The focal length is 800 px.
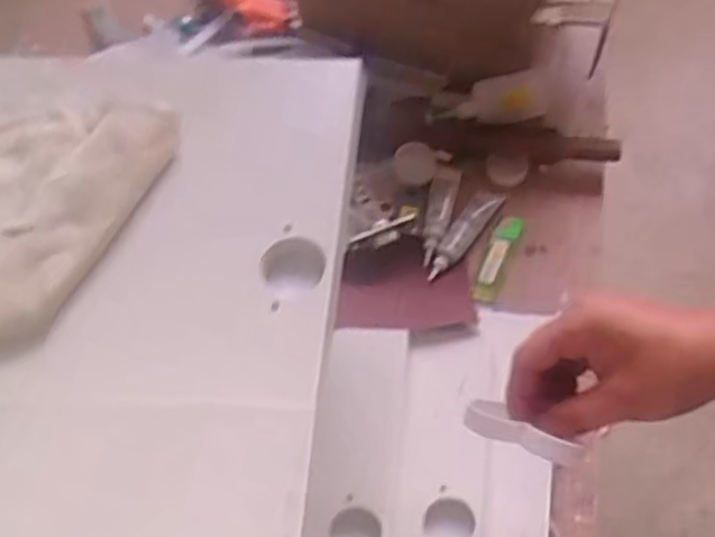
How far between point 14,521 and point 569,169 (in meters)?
0.514

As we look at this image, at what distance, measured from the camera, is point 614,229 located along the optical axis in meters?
1.503

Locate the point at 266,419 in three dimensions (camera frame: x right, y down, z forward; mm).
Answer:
(-39, 68, 362)

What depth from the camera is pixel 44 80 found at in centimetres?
53.1

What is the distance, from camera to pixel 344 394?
1.837ft

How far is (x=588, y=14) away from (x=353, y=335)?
33.2 centimetres

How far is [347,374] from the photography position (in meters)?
0.564

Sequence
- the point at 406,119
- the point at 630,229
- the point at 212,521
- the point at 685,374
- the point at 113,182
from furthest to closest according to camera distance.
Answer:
the point at 630,229
the point at 406,119
the point at 113,182
the point at 685,374
the point at 212,521

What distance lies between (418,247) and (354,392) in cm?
16.8

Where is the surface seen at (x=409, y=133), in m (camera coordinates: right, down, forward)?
(0.053, -0.126, 0.766)

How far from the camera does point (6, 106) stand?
1.713 feet

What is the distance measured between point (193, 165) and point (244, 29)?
0.344 meters

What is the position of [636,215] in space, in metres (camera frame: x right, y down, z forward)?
(0.563, -0.108, 1.544)

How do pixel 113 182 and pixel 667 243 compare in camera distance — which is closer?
pixel 113 182

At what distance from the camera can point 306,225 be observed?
45.3 cm

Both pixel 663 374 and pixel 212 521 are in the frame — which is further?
pixel 663 374

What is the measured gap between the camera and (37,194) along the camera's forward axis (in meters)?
0.476

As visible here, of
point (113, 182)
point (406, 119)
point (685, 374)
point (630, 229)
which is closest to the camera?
point (685, 374)

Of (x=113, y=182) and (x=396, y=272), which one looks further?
(x=396, y=272)

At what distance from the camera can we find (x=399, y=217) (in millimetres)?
684

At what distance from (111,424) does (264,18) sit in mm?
502

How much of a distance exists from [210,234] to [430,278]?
250 millimetres

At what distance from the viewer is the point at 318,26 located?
76.3cm
